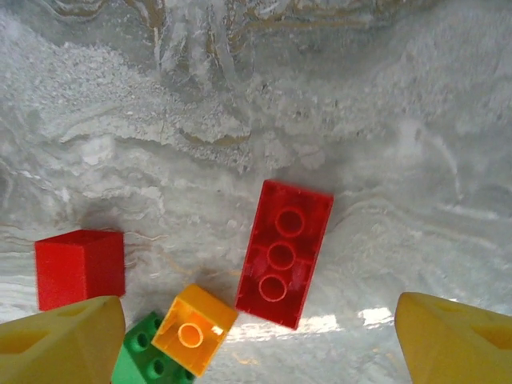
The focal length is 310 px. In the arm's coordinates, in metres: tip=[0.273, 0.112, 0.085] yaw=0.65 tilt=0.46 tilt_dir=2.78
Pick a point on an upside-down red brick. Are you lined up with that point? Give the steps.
Upside-down red brick: pixel (284, 252)
Spot straight below the gripper: (288, 263)
Gap right in the picture ≈ -0.003 m
Gap up in the picture ≈ 0.005 m
Picture right, in the arm's axes = (cos(yaw), sin(yaw)) = (cos(0.65), sin(0.65)) = (0.796, 0.605)
Picture up, in the arm's axes = (-sin(yaw), cos(yaw)) = (-0.605, 0.796)
Move = gap right × picture right + gap up × picture up = -0.003 × (0.796, 0.605) + 0.005 × (-0.605, 0.796) = (-0.005, 0.002) m
New position = tip + move = (0.273, 0.112) + (-0.005, 0.002) = (0.268, 0.114) m
Length of the move = √((-0.005)² + 0.002²) = 0.005 m
Lined up (within 0.02 m)? 0.005 < 0.02, so yes
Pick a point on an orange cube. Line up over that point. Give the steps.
Orange cube: pixel (194, 328)
Spot straight below the gripper: (288, 263)
Gap right in the picture ≈ -0.051 m
Gap up in the picture ≈ -0.038 m
Picture right, in the arm's axes = (cos(yaw), sin(yaw)) = (cos(0.65), sin(0.65)) = (0.796, 0.605)
Picture up, in the arm's axes = (-sin(yaw), cos(yaw)) = (-0.605, 0.796)
Move = gap right × picture right + gap up × picture up = -0.051 × (0.796, 0.605) + (-0.038) × (-0.605, 0.796) = (-0.018, -0.061) m
New position = tip + move = (0.273, 0.112) + (-0.018, -0.061) = (0.255, 0.051) m
Length of the move = √((-0.018)² + (-0.061)²) = 0.064 m
Lined up before the move (within 0.02 m)? 0.064 ≥ 0.02, so no
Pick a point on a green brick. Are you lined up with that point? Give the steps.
Green brick: pixel (142, 352)
Spot straight below the gripper: (288, 263)
Gap right in the picture ≈ -0.076 m
Gap up in the picture ≈ -0.049 m
Picture right, in the arm's axes = (cos(yaw), sin(yaw)) = (cos(0.65), sin(0.65)) = (0.796, 0.605)
Picture up, in the arm's axes = (-sin(yaw), cos(yaw)) = (-0.605, 0.796)
Move = gap right × picture right + gap up × picture up = -0.076 × (0.796, 0.605) + (-0.049) × (-0.605, 0.796) = (-0.031, -0.085) m
New position = tip + move = (0.273, 0.112) + (-0.031, -0.085) = (0.242, 0.027) m
Length of the move = √((-0.031)² + (-0.085)²) = 0.090 m
Lined up (within 0.02 m)? 0.090 ≥ 0.02, so no
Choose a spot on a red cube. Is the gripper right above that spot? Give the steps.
Red cube: pixel (81, 268)
Spot straight below the gripper: (288, 263)
Gap right in the picture ≈ -0.103 m
Gap up in the picture ≈ -0.003 m
Picture right, in the arm's axes = (cos(yaw), sin(yaw)) = (cos(0.65), sin(0.65)) = (0.796, 0.605)
Picture up, in the arm's axes = (-sin(yaw), cos(yaw)) = (-0.605, 0.796)
Move = gap right × picture right + gap up × picture up = -0.103 × (0.796, 0.605) + (-0.003) × (-0.605, 0.796) = (-0.080, -0.065) m
New position = tip + move = (0.273, 0.112) + (-0.080, -0.065) = (0.193, 0.047) m
Length of the move = √((-0.080)² + (-0.065)²) = 0.103 m
Lined up (within 0.02 m)? 0.103 ≥ 0.02, so no
